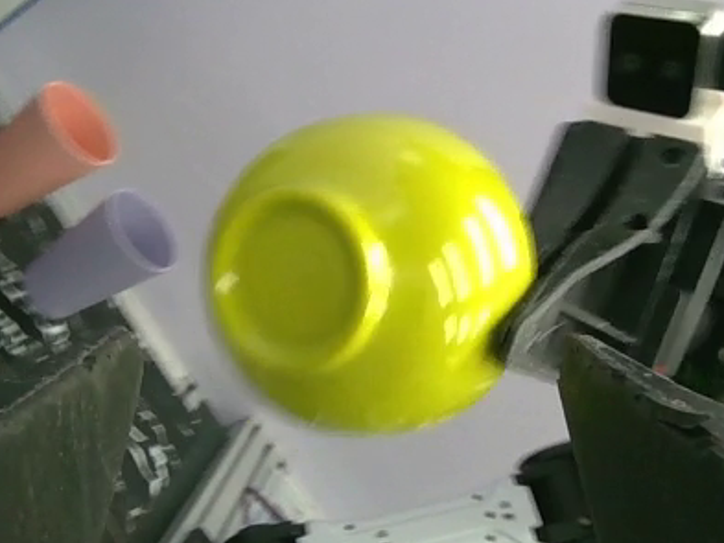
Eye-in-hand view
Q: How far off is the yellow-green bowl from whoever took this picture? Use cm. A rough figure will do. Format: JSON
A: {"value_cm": 20}
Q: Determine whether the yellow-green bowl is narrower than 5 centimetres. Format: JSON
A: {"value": false}
